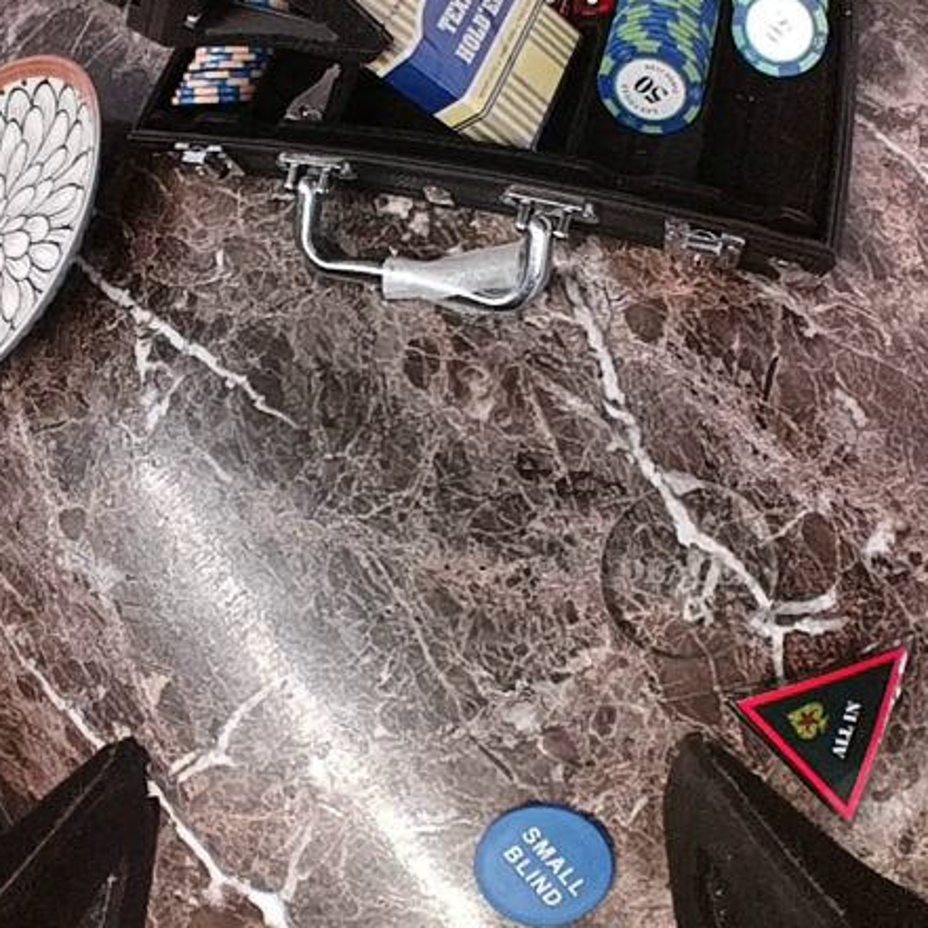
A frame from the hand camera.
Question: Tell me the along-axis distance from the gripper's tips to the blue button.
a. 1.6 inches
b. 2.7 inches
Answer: b

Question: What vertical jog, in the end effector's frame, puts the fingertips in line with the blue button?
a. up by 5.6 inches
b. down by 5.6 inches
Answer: b

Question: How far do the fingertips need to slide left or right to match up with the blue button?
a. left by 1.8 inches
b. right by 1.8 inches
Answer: b

